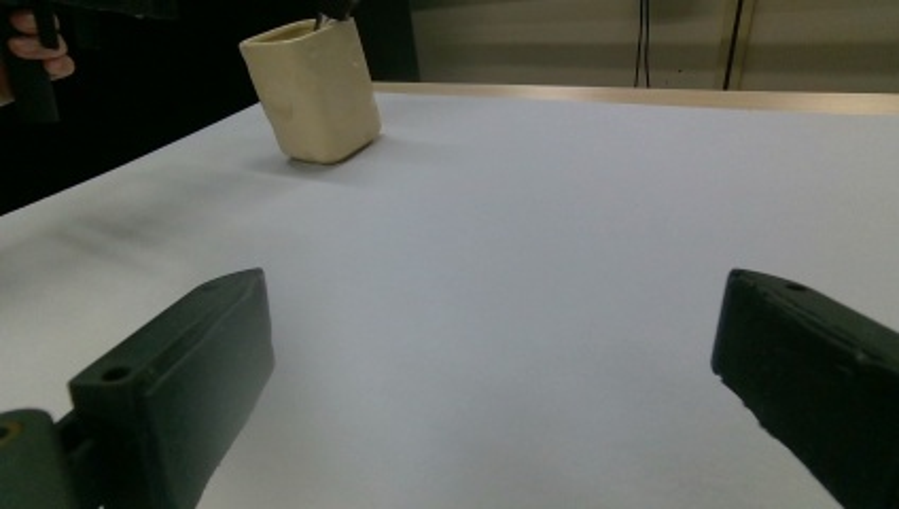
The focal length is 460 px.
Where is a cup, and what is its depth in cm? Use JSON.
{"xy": [314, 90], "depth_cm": 37.6}
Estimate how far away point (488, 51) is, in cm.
157.9
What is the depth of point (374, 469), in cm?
17.3
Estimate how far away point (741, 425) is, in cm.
16.1
